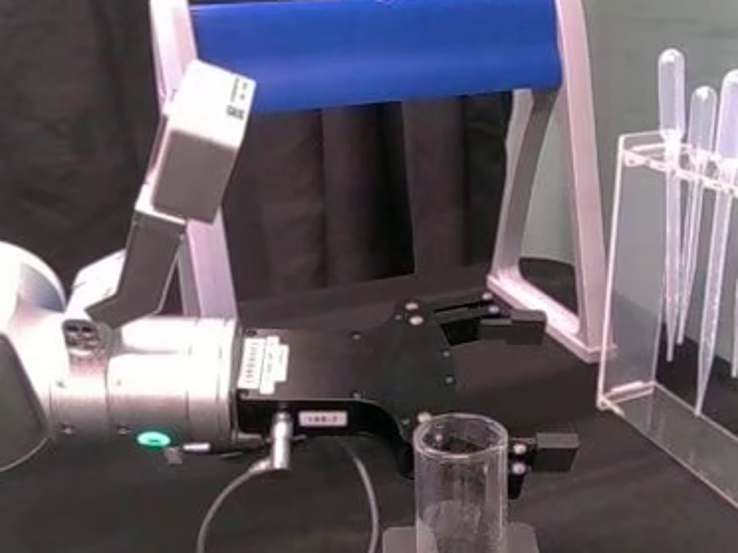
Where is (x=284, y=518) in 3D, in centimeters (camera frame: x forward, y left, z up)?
(45.3, 4.8, -14.0)

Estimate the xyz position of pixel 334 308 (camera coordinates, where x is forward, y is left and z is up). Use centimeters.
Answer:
(71.6, 3.1, -2.9)

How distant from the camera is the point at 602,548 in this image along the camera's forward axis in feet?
1.345

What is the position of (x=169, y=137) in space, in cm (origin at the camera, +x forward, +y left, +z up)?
(25.1, 6.3, 4.4)

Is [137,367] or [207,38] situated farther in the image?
[207,38]

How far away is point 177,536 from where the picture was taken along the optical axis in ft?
1.455

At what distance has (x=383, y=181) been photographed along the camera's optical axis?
104.3 centimetres

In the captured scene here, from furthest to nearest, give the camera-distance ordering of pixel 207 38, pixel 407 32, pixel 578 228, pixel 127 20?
pixel 127 20, pixel 578 228, pixel 407 32, pixel 207 38

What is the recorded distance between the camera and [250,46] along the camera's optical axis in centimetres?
48.5

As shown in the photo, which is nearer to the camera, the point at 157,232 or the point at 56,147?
the point at 157,232

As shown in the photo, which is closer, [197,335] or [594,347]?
[197,335]

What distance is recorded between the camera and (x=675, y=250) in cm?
48.9

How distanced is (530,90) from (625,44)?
1.821 ft

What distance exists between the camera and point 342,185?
103.1cm

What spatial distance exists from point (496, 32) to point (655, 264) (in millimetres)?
194

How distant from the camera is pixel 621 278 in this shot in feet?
1.673

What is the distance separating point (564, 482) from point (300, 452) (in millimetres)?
169

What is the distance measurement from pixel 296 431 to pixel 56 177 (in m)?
0.946

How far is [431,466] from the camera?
5.67 inches

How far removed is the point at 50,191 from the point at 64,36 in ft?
0.734

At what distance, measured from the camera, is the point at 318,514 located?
17.81 inches

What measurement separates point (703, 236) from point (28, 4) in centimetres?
97.0

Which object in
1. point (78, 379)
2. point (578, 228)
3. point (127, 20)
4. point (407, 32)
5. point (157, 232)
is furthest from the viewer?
point (127, 20)
